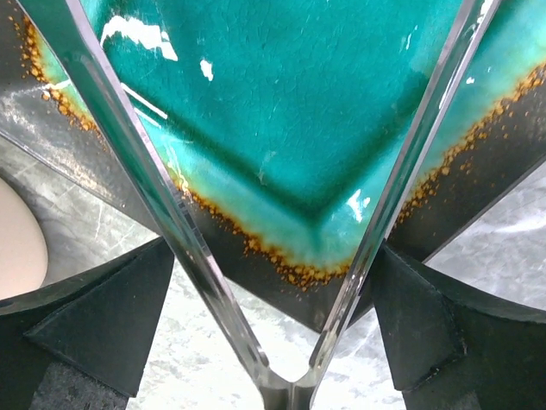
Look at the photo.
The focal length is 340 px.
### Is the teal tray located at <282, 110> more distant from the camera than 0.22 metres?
No

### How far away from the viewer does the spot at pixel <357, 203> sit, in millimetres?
Depth: 149 millimetres.

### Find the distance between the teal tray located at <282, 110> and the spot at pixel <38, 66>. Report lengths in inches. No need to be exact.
Close to 4 inches.

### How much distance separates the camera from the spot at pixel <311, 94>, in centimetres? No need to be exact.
13 centimetres or so.

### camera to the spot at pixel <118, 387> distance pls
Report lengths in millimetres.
103 millimetres, roughly.

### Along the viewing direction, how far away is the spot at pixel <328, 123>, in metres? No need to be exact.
It's roughly 0.14 metres from the lens.

